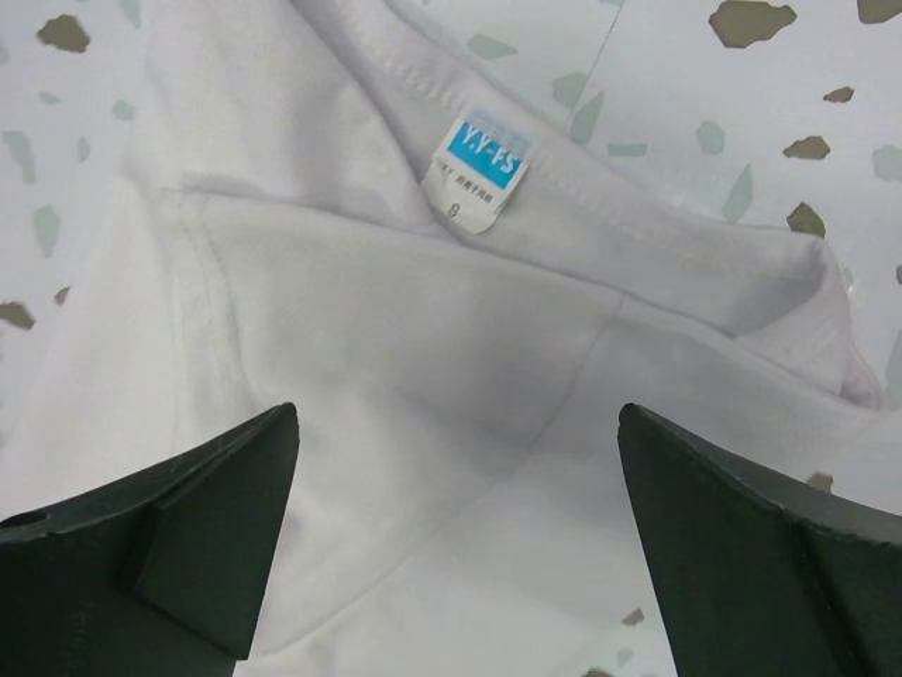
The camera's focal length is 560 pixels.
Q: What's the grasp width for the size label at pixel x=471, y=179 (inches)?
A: 1.0 inches
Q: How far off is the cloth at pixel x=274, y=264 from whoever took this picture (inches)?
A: 7.1 inches
